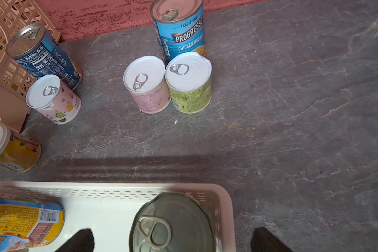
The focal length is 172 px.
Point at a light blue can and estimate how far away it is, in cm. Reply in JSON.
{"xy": [179, 30], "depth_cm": 26.8}
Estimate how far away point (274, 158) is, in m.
0.256
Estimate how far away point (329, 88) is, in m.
0.279
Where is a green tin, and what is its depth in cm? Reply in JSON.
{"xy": [189, 83], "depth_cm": 26.8}
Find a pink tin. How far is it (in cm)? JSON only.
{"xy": [147, 84], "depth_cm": 28.8}
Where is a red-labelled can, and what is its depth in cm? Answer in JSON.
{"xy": [172, 245], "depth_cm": 14.4}
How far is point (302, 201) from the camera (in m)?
0.227
